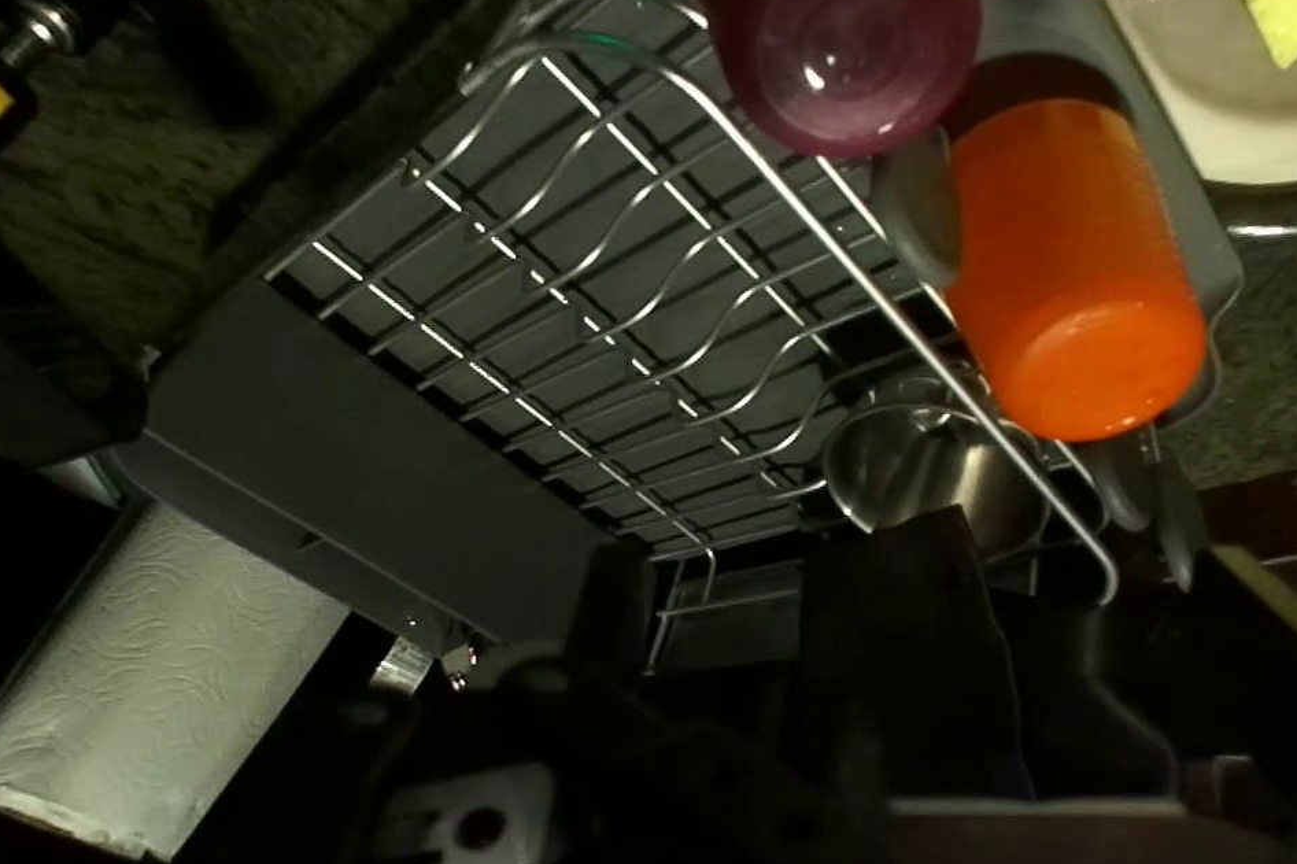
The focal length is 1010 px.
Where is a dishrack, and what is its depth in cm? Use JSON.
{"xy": [602, 281], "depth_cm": 45.6}
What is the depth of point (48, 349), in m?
0.291
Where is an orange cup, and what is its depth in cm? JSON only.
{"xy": [1072, 276], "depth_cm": 26.6}
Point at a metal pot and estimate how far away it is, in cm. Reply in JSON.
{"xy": [931, 460], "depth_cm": 42.7}
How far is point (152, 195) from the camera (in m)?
0.540
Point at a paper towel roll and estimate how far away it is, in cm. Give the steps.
Location: (163, 679)
Opposite edges: (56, 626), (243, 763)
Apparent span = √((243 − 56)² + (763 − 626)²) = 232 px
Real span ≈ 13.1 cm
Distance from the camera = focal length × real span / apparent span = 1010 × 13.1 / 232 = 57.0 cm
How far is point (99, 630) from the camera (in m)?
0.571
